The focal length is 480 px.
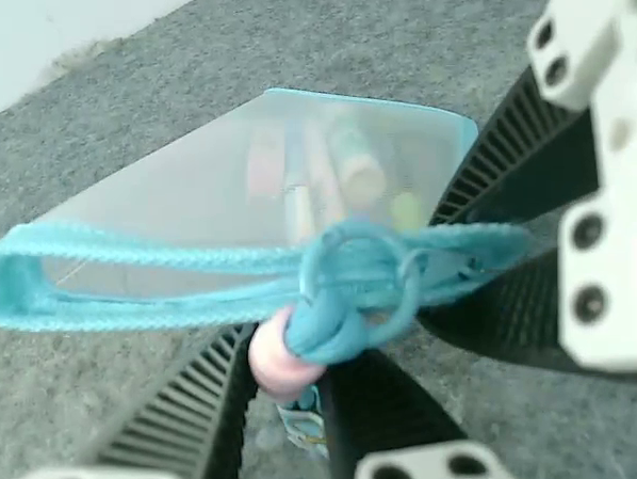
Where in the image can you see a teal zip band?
(137, 256)

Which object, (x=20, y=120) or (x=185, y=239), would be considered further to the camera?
(x=20, y=120)

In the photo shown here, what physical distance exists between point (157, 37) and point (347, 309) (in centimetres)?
32.7

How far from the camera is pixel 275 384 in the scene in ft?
0.34

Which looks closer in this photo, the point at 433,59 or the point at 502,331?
the point at 502,331

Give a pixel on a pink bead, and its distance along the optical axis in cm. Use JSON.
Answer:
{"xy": [279, 358], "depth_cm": 9.8}

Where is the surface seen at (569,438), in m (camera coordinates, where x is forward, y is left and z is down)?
(0.164, -0.085, 0.068)

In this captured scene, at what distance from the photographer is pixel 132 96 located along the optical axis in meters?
0.33

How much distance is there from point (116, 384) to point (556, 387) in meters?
0.18

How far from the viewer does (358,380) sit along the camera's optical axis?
98 mm

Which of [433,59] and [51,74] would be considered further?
[51,74]

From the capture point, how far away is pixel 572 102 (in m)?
0.09

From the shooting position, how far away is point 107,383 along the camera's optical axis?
0.22m

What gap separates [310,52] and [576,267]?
0.829ft

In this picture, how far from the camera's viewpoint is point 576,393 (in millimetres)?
170

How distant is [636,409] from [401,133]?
0.14 metres

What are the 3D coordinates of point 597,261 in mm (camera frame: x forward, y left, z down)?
(67, -39, 3)

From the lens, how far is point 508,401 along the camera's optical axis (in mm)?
174

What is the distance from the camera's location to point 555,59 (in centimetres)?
9.2
